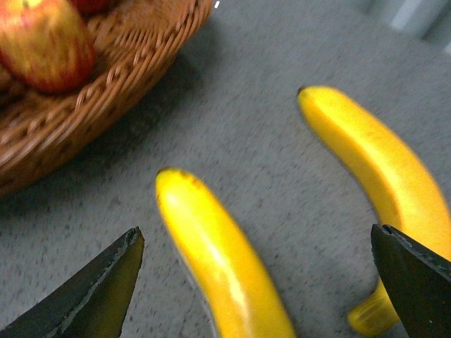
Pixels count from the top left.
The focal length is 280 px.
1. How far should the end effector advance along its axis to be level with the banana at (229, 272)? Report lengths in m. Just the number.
0.023
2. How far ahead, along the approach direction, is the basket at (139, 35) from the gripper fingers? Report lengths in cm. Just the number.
23.0
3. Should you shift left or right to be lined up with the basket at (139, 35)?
left
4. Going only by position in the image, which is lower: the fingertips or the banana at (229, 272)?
the banana at (229, 272)
